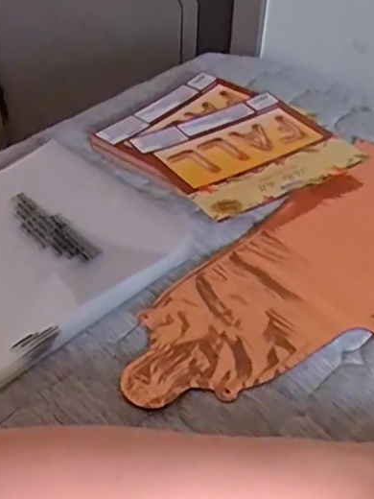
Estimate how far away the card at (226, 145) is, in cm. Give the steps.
Edges: (92, 135), (362, 159)
Actual span ≈ 29.0 cm
Span in pixels = √((362 - 92)² + (159 - 135)²) = 271 px
Focal length ≈ 570 px
Depth = focal length · actual span / span in pixels = 570 · 29.0 / 271 = 61.0 cm
